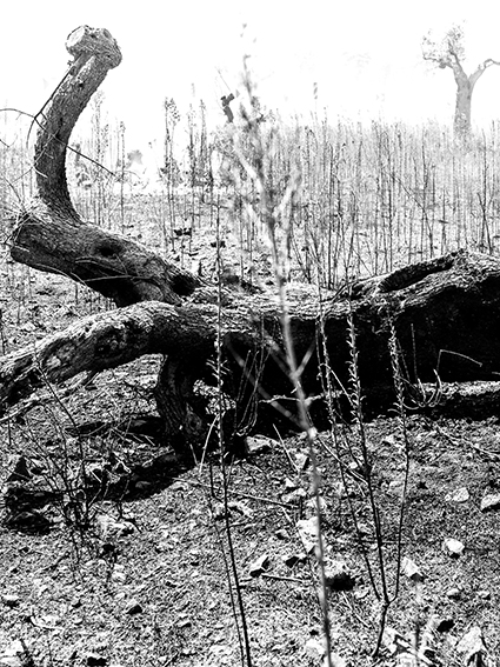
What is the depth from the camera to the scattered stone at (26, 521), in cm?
285.5
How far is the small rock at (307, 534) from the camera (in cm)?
270.1
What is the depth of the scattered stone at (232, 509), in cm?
291.6
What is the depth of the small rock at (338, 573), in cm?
244.3
